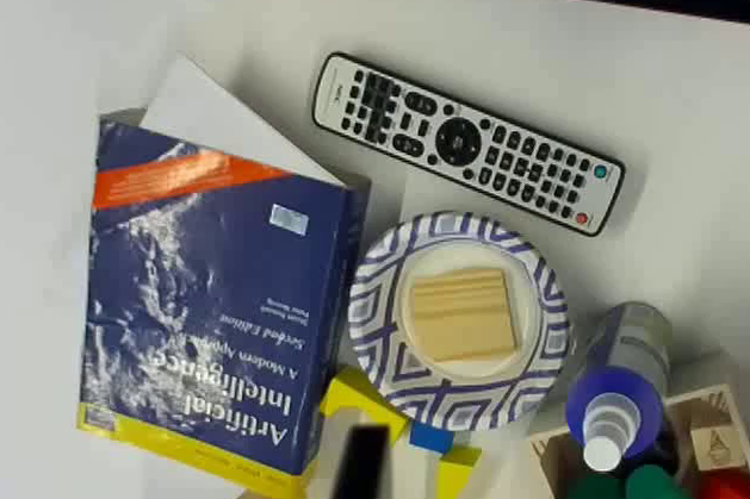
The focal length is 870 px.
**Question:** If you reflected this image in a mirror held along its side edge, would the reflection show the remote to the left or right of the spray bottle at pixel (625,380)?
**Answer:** right

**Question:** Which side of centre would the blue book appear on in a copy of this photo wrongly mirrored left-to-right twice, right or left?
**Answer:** left

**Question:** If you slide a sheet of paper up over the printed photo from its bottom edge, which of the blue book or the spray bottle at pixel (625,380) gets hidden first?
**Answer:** the spray bottle

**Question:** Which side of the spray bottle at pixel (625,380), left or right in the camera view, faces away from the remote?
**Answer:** right

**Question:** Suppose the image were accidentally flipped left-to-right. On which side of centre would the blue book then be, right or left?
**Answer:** right

